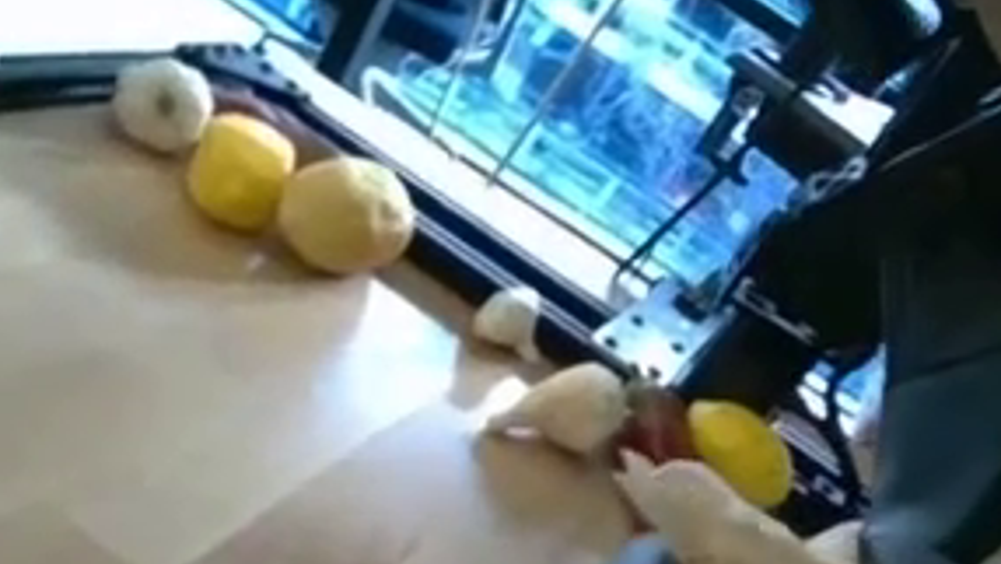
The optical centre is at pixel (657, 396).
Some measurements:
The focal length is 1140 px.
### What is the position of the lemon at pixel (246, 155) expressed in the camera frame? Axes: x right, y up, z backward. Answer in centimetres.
[-19.9, 11.7, -54.8]

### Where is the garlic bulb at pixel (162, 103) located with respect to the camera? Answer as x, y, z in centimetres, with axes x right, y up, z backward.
[-24.7, 14.6, -56.2]

